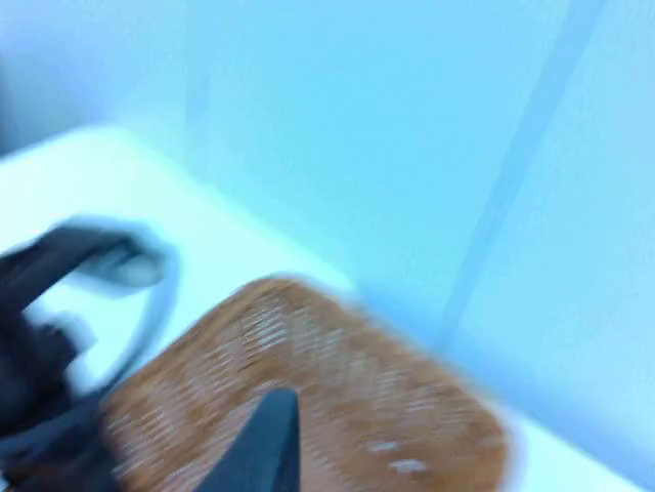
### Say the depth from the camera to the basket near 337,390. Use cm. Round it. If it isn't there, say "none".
56 cm

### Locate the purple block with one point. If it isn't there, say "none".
none

